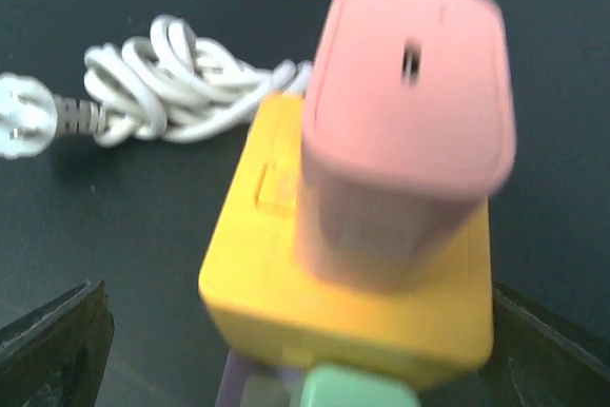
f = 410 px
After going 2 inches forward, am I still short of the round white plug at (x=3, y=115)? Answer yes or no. yes
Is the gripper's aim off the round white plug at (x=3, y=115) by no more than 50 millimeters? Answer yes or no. no
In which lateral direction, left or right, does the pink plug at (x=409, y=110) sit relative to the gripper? For the pink plug at (x=409, y=110), it's right.
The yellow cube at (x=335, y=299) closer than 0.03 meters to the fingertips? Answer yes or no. yes
